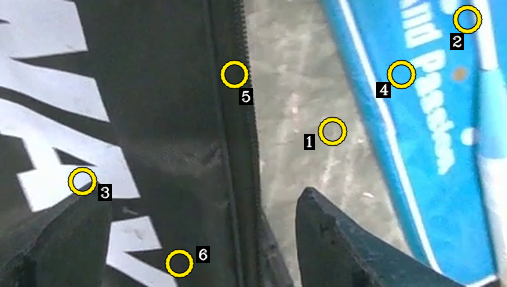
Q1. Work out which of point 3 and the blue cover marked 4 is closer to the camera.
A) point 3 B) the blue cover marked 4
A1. A)

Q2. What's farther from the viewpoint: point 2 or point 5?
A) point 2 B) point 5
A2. A)

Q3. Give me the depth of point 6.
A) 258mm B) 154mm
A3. A)

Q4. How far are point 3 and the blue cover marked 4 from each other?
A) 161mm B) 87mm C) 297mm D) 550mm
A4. A)

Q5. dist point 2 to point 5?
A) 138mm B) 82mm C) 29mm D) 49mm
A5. A)

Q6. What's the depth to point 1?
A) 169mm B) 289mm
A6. B)

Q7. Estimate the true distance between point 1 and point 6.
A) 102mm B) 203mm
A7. A)

